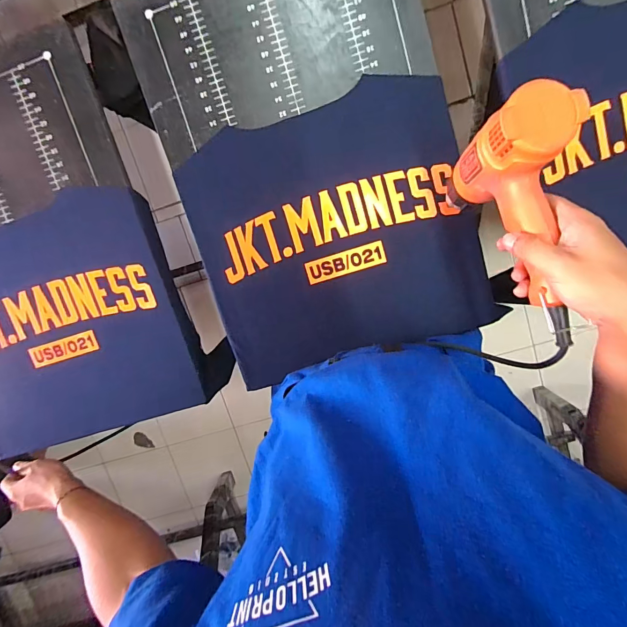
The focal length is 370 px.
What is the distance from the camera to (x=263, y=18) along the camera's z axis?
51.2 cm

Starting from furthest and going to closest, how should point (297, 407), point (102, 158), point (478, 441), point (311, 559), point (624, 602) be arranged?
point (102, 158), point (297, 407), point (478, 441), point (311, 559), point (624, 602)

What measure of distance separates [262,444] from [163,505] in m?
1.610

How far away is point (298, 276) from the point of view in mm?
570

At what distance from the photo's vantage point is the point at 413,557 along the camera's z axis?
0.228 m

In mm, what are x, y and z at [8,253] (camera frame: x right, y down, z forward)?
(-491, -97, 599)

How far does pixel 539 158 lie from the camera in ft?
1.030

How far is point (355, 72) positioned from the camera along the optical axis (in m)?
0.516

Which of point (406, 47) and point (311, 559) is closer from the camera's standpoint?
point (311, 559)

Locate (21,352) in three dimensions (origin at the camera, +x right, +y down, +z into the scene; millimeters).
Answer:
(-515, 69, 653)

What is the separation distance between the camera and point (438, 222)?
54.5 cm

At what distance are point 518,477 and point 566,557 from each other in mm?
52

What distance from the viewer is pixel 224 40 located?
1.704 feet

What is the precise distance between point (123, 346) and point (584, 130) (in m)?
0.769

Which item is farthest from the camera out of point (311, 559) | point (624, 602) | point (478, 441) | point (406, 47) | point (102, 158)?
point (102, 158)

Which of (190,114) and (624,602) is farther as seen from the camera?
(190,114)

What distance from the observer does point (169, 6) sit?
0.517 metres

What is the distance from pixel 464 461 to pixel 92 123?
0.655 metres

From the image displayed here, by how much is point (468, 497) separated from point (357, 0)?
0.600m

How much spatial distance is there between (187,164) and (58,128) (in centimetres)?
20.4

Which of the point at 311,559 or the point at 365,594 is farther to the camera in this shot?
the point at 311,559

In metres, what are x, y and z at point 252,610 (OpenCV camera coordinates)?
(-0.039, 0.188, 0.234)

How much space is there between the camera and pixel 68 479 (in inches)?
22.68
